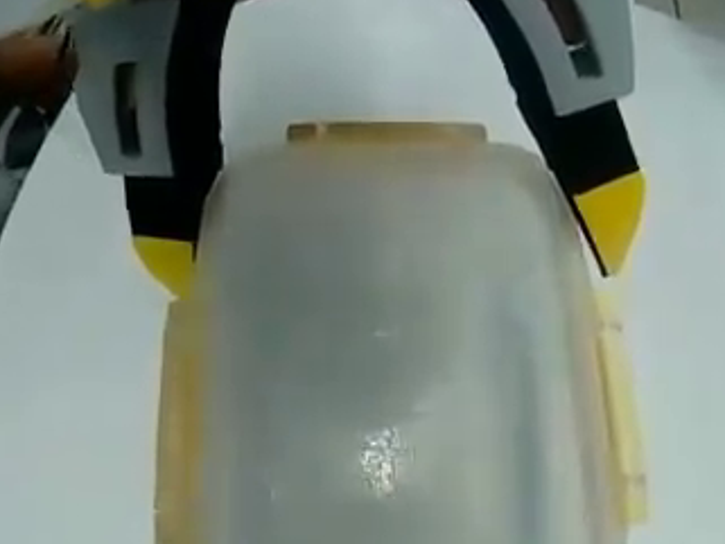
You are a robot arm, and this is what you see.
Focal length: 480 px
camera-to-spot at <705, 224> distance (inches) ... 9
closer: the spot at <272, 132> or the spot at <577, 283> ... spot at <577, 283>
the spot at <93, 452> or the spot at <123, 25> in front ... spot at <123, 25>
